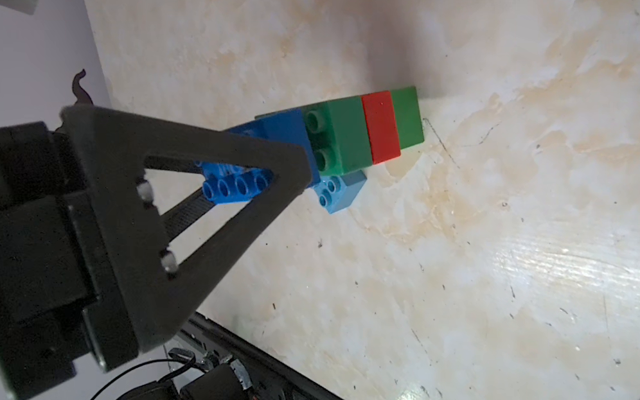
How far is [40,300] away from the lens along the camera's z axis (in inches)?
5.26

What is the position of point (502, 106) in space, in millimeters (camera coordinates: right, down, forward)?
(93, -45, 206)

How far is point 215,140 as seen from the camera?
169 millimetres

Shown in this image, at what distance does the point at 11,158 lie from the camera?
143 millimetres

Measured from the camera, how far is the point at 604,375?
0.645 feet

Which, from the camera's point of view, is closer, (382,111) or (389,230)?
(382,111)

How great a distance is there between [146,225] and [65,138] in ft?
0.102

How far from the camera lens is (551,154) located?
0.190 m

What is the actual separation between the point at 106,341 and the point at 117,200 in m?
0.037

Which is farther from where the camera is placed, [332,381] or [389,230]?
[332,381]

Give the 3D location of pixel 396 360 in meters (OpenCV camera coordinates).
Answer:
(0.061, 0.115, 0.331)

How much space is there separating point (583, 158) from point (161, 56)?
0.463m

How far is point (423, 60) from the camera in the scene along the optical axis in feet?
0.783

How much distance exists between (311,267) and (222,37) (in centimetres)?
20.4

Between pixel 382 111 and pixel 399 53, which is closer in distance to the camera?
pixel 382 111

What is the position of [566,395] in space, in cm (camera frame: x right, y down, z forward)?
(13.6, 10.2, 21.8)

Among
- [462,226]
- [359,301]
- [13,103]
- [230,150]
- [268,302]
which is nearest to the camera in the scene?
[230,150]

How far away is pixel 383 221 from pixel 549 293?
0.122 m

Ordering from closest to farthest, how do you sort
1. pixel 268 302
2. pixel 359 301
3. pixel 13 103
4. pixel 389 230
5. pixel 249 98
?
pixel 389 230
pixel 359 301
pixel 249 98
pixel 268 302
pixel 13 103

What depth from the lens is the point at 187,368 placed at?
1.988 ft

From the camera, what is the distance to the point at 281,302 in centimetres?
45.3

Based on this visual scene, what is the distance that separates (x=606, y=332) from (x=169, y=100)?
489 millimetres

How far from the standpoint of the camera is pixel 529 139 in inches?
7.78
